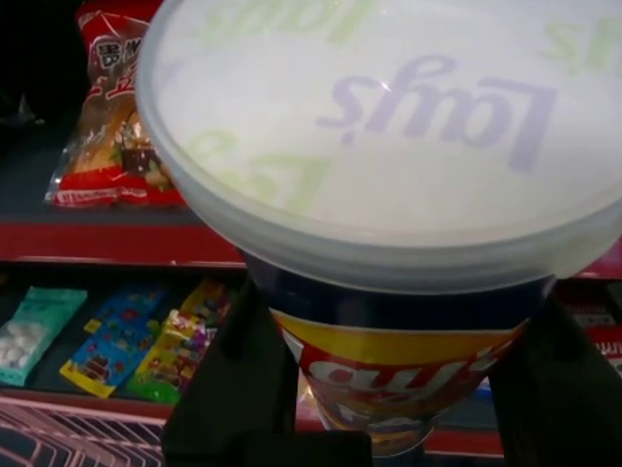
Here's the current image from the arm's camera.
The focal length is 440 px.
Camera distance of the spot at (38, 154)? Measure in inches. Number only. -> 23.5
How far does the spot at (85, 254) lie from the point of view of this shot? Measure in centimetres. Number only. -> 46.4
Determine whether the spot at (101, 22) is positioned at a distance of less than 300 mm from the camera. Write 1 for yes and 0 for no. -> 0
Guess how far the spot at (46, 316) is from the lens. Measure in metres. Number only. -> 0.920
